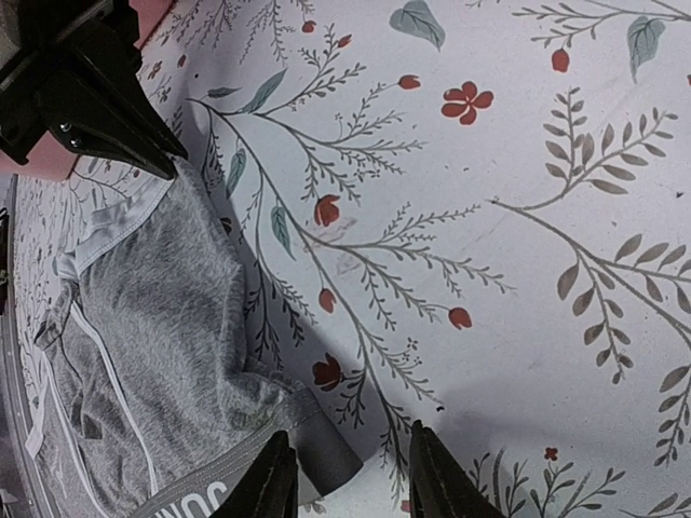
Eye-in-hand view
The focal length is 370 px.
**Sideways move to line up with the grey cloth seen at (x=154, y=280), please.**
About 9.1 cm left.

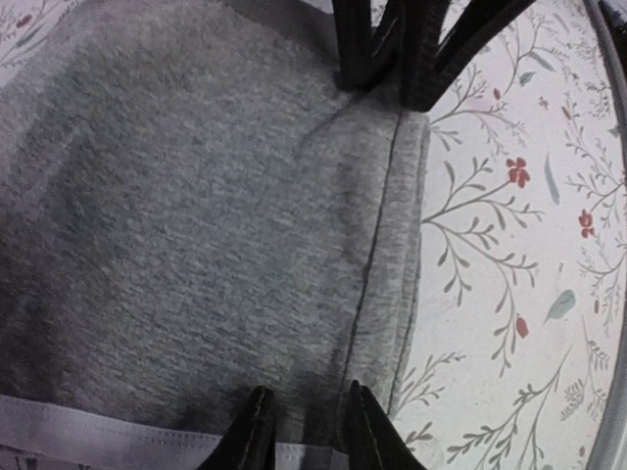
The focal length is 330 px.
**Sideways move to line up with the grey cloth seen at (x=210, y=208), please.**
About 3.4 cm left.

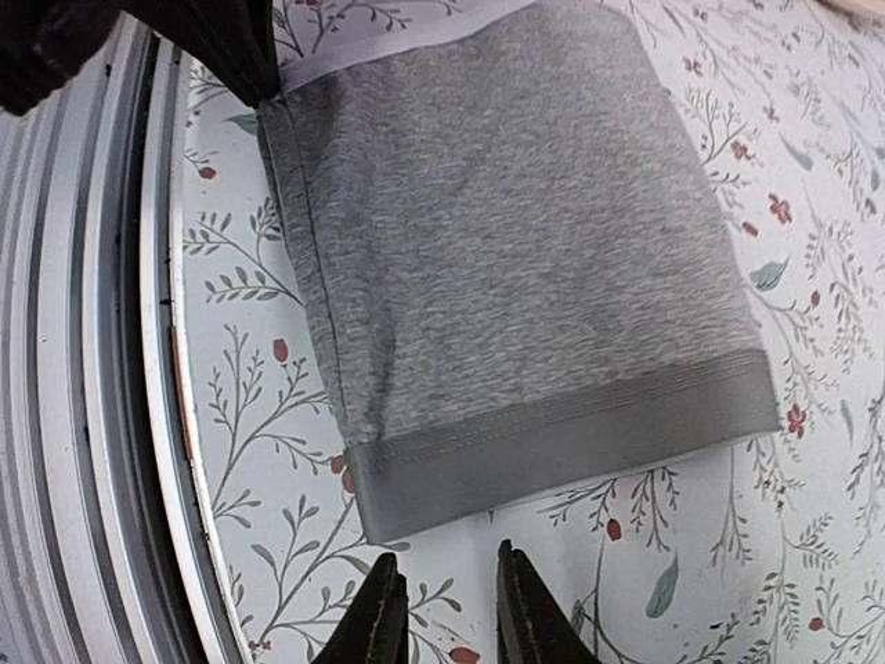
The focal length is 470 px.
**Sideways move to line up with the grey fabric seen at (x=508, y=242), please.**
About 2.2 cm right.

